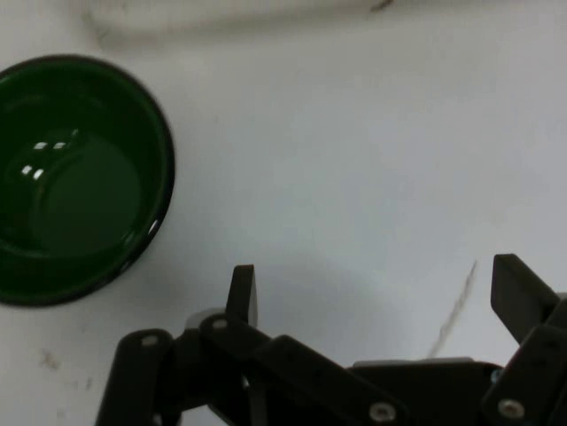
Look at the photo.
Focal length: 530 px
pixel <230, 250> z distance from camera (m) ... 0.337
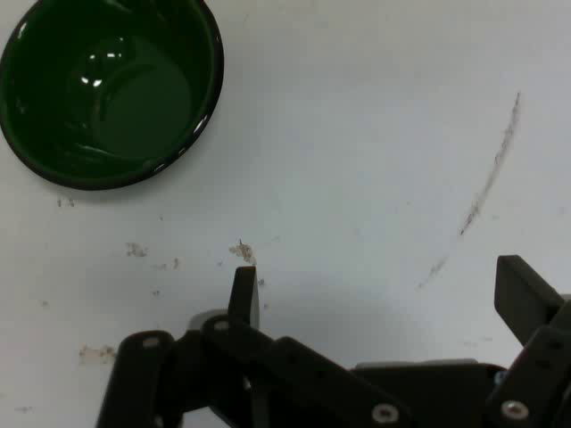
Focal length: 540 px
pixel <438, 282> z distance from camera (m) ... 0.324
